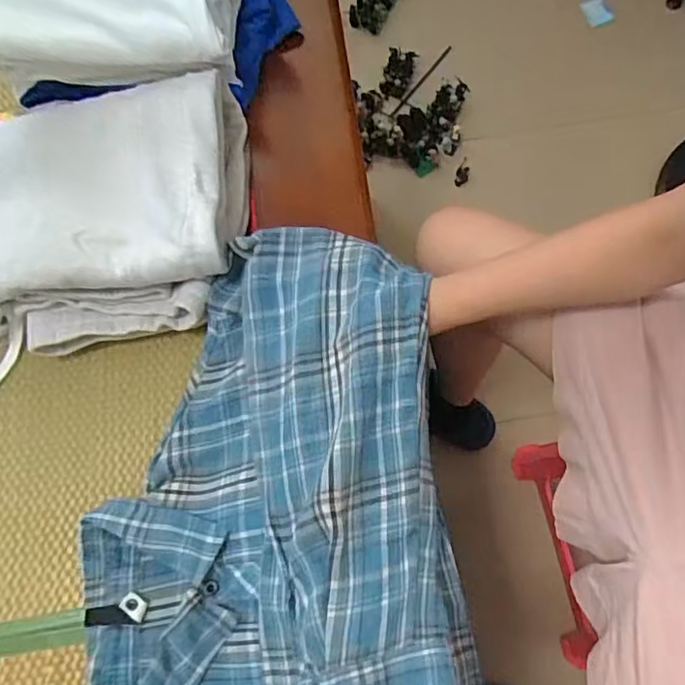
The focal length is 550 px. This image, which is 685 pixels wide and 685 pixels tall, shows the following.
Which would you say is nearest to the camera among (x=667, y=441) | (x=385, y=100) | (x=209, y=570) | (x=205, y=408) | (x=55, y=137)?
(x=667, y=441)

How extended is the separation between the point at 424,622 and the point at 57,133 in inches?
22.87

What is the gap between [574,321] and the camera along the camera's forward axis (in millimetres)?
452

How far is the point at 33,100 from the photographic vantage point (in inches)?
25.30

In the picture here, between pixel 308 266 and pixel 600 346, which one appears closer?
pixel 600 346

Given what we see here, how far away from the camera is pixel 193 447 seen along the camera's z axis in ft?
1.774

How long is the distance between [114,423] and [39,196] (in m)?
0.228

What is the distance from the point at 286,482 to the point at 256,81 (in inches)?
17.23

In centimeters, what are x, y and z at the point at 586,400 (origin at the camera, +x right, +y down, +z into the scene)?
(21.1, 5.0, 44.4)

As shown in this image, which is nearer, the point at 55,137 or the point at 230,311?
the point at 230,311

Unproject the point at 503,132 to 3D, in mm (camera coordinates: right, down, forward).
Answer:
(346, -440, 1144)

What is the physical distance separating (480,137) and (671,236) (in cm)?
85.0

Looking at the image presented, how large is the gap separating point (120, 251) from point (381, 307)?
0.817ft

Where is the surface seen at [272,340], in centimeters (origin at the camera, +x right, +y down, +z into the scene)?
(-5.8, -0.1, 50.9)

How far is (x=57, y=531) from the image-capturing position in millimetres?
557

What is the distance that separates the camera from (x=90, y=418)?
58.7cm

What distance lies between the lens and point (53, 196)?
584 millimetres

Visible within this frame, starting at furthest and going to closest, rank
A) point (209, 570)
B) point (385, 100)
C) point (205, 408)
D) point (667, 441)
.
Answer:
point (385, 100)
point (205, 408)
point (209, 570)
point (667, 441)

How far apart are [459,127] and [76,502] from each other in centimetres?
95.4

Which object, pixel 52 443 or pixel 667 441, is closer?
pixel 667 441

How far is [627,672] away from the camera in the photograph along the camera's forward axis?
0.382 metres

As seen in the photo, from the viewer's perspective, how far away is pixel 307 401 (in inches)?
18.44

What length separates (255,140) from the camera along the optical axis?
0.671m
